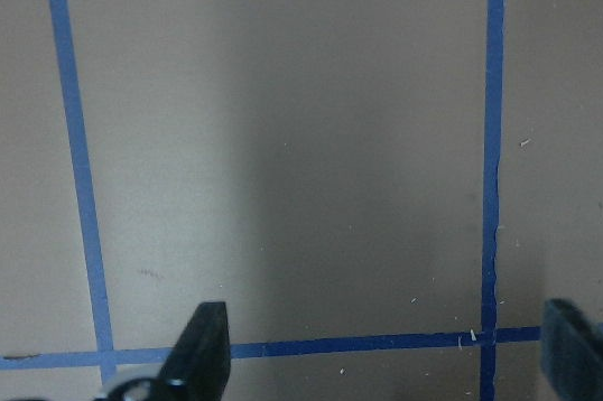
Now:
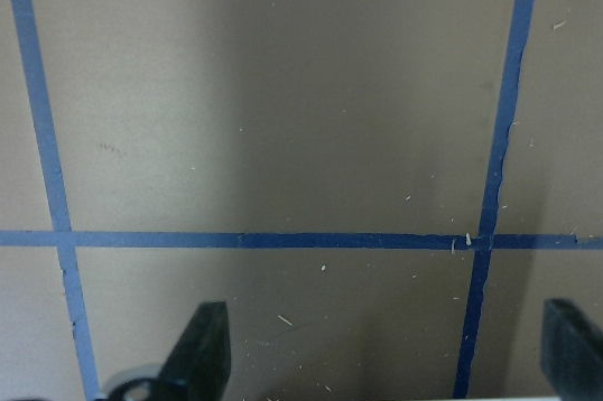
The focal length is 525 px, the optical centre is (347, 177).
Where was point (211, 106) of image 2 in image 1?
[236, 231]
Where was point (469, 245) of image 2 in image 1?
[474, 341]
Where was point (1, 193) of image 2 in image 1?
[54, 319]
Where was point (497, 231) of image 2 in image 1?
[498, 325]
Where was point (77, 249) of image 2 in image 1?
[118, 367]
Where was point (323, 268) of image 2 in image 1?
[341, 371]
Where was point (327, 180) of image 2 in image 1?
[340, 289]
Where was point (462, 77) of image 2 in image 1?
[449, 191]
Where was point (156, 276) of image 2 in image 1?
hidden
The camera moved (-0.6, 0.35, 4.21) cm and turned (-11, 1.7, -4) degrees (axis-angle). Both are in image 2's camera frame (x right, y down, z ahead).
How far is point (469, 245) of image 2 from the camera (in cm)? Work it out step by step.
In image 1: (474, 341)
Lens distortion: small
With the camera's turn undone = (474, 341) rotated by (11, -1.7, 4) degrees = (445, 242)
Shift in x = 445 - 469 = -24 px
Pixels from centre = 445 - 347 = 98 px
Depth = (focal length * move right - pixels from centre * move ahead) / shift = (525 * (-0.6) - 98 * 4.21) / (-24) = (-315 - 412.58) / (-24) = -727.58 / (-24) = 30.3 cm
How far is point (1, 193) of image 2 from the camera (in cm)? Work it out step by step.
In image 1: (54, 319)
Lens distortion: small
With the camera's turn undone = (54, 319) rotated by (11, -1.7, 4) degrees = (36, 196)
Shift in x = 36 - 1 = 35 px
Pixels from centre = 36 - 347 = -311 px
Depth = (focal length * move right - pixels from centre * move ahead) / shift = (525 * (-0.6) - (-311) * 4.21) / 35 = (-315 - (-1309.31)) / 35 = 994.31 / 35 = 28.4 cm
